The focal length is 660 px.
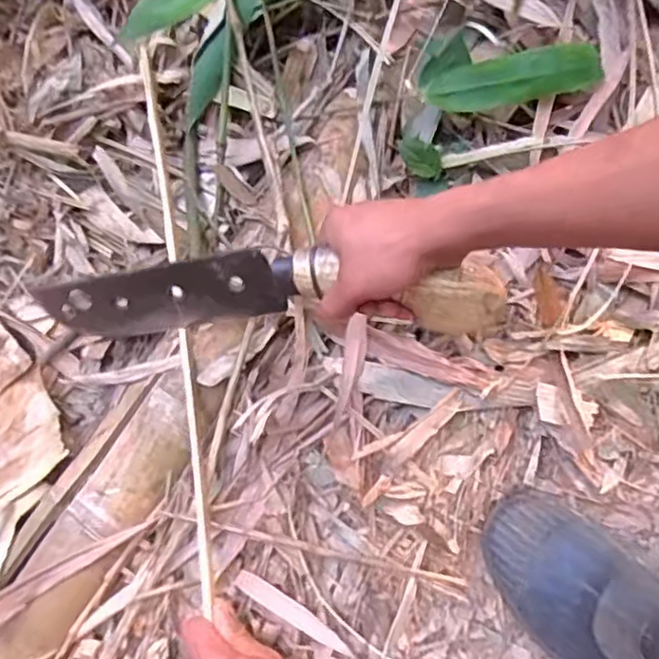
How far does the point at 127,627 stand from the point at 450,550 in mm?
267

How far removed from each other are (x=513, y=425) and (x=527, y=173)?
0.854 ft

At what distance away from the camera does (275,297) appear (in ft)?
1.722

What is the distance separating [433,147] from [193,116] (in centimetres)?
24.6

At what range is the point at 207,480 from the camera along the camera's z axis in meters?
0.546

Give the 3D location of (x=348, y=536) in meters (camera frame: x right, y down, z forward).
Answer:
(0.016, 0.174, 0.548)

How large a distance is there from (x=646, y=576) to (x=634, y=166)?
305 mm

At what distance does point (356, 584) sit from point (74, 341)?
35.2 cm

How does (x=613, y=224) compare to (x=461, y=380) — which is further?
(x=461, y=380)

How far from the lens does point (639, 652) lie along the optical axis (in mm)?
446

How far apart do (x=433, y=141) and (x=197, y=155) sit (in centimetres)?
24.0

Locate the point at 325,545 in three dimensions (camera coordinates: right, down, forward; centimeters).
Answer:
(-0.4, 18.1, 55.0)

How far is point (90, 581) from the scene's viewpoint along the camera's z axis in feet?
1.750

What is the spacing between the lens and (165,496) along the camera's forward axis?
552mm

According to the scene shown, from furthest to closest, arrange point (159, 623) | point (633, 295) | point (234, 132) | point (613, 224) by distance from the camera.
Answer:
point (234, 132) > point (633, 295) > point (159, 623) > point (613, 224)

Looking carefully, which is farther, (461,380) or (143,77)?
(143,77)

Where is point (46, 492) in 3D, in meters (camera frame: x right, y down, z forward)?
(-0.249, 0.143, 0.576)

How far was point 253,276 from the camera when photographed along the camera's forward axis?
0.511 meters

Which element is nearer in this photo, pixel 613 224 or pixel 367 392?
pixel 613 224

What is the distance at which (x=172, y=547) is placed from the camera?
540 mm

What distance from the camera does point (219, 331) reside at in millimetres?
577

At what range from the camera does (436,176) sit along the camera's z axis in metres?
0.600

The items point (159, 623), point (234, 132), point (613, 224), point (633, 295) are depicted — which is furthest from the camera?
point (234, 132)
